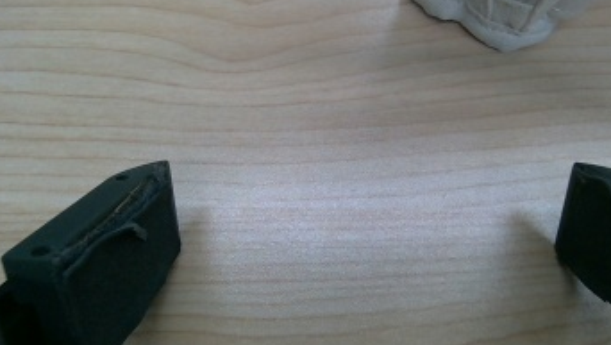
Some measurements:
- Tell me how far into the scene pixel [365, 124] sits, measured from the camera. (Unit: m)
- Approximately 0.109 metres.
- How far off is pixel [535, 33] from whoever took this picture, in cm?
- That's 11.4 centimetres.
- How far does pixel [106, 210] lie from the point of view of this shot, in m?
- Depth: 0.067 metres.
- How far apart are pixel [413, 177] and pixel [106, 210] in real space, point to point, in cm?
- About 7.1 centimetres.
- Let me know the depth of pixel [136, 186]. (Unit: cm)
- 7.4 centimetres, roughly.
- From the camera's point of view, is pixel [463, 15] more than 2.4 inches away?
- Yes
